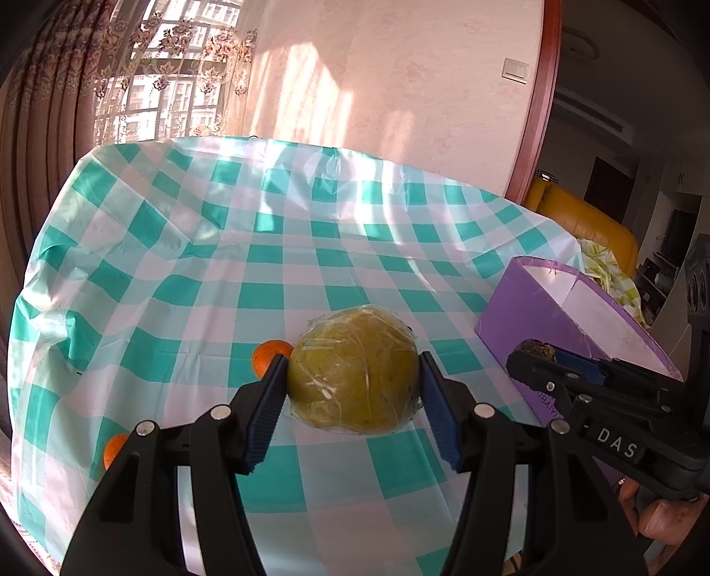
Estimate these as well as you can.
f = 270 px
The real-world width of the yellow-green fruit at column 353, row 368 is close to five centimetres.
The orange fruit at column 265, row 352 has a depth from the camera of twenty-two centimetres.
